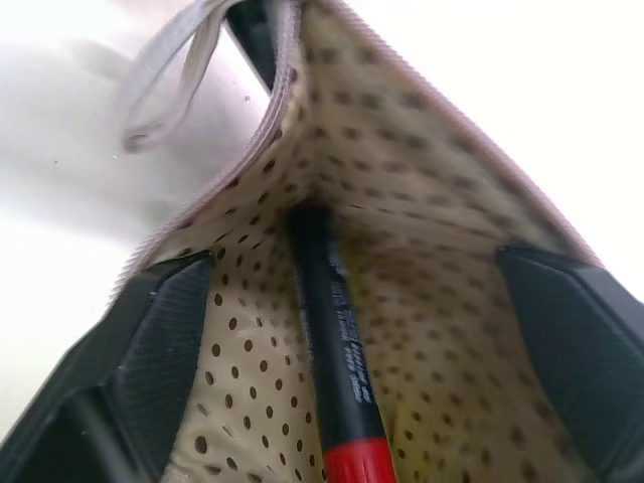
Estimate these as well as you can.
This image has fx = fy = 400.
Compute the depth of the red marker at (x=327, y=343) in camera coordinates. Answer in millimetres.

About 111 millimetres.

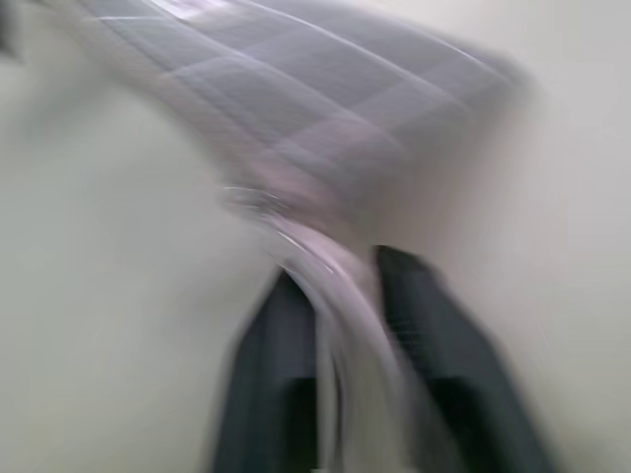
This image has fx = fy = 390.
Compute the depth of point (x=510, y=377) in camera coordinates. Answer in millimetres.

About 63 millimetres.

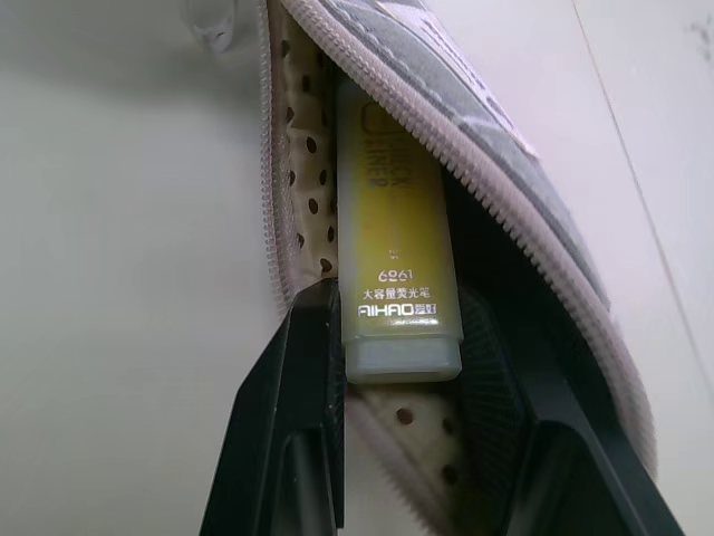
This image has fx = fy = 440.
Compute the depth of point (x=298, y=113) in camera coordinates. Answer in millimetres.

About 101 millimetres.

